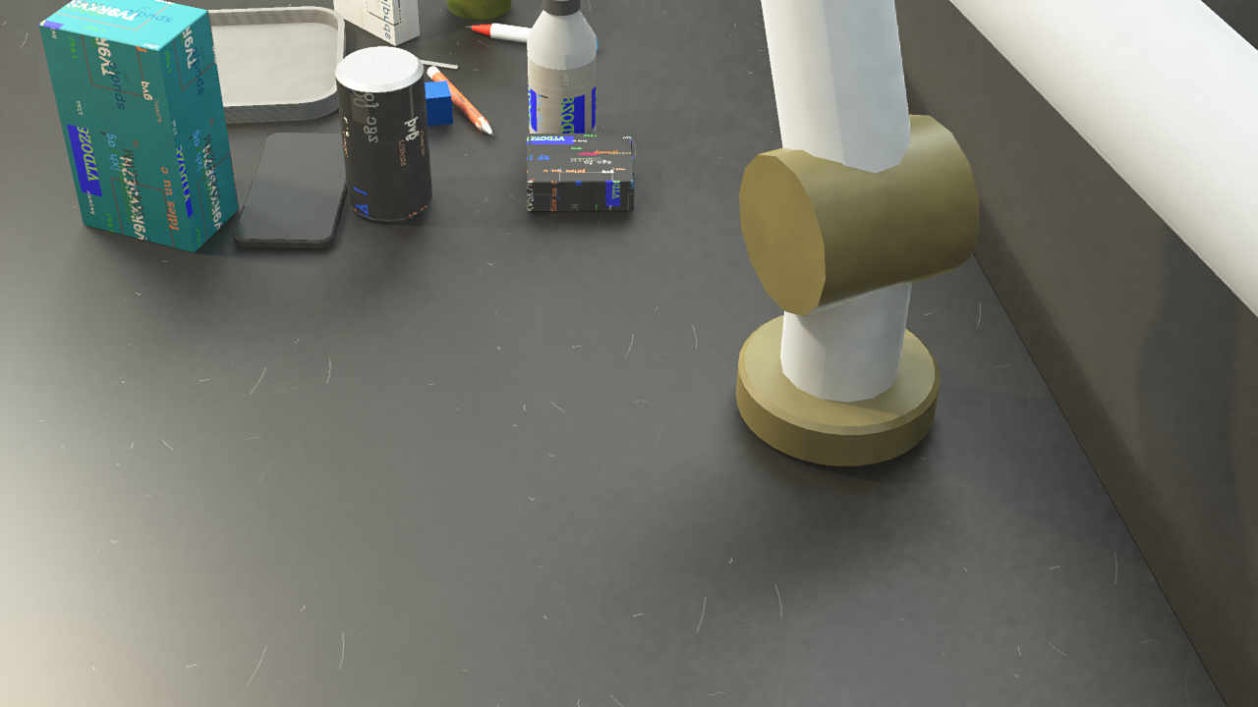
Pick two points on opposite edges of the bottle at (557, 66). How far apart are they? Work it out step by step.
Physical span ≈ 5.5 cm
Edge pixels: (528, 66), (596, 66)
Span in the image = 596 − 528 = 68 px
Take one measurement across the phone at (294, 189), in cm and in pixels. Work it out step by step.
Physical span ≈ 7.7 cm
Edge pixels: (249, 189), (346, 191)
Span in the image = √((346 − 249)² + (191 − 189)²) = 97 px
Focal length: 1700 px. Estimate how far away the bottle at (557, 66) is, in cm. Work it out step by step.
Distance from the camera = focal length × physical span ÷ span in the image = 1700 × 5.5 ÷ 68 = 137.5 cm
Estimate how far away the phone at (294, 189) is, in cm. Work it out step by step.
Distance from the camera = focal length × physical span ÷ span in the image = 1700 × 7.7 ÷ 97 = 134.9 cm
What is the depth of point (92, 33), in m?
1.199
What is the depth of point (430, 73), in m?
1.496
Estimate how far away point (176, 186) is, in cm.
125.5
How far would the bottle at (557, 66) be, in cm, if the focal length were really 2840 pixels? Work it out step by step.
Distance from the camera = focal length × physical span ÷ span in the image = 2840 × 5.5 ÷ 68 = 229.7 cm
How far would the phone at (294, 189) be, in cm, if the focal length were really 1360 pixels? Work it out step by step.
Distance from the camera = focal length × physical span ÷ span in the image = 1360 × 7.7 ÷ 97 = 108.0 cm
